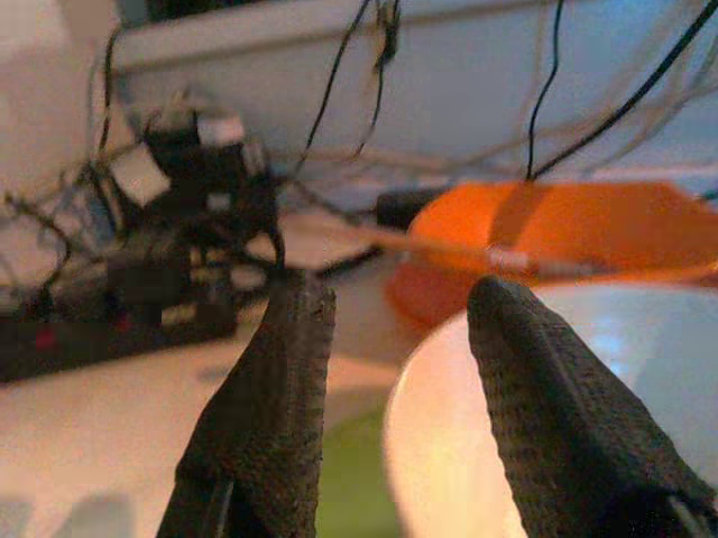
**Question:** Which of these two is further from the camera: the power strip at <113, 314>, the spot at <374, 55>? Use a full sentence.
**Answer:** Between the power strip at <113, 314> and the spot at <374, 55>, the more distant from the lens is the spot at <374, 55>.

**Question:** How far does the spot at <388, 79> lie from the point of view of this shot (m)? Use a full sentence.
**Answer:** From where the picture was taken, the spot at <388, 79> is about 0.494m away.

**Question:** If I'm looking through this camera, how far away is the spot at <502, 323> (m)? Use a full sentence.
**Answer:** From the viewpoint of this photo, the spot at <502, 323> is 0.082m away.

**Question:** Work out which of the spot at <240, 105> and the spot at <29, 361> is closer to the camera. Use a full sentence.
**Answer:** Of the spot at <240, 105> and the spot at <29, 361>, the one in front from the camera's view is the spot at <29, 361>.

**Question:** Under 0.04m from the camera, the spot at <275, 342>? Reply YES or NO.
**Answer:** NO

**Question:** How far is the spot at <198, 193> from me, looking through this camera (m)? Tell me briefly.
**Answer:** Measured from the camera, the spot at <198, 193> is 0.515m away.

